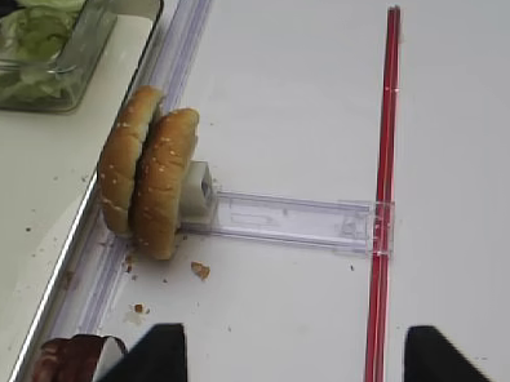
> From fingertips to the meat patties at [62, 381], what's the distance in centimeters? Roughly is fine. Say it as you would aloud.
Twenty centimetres.
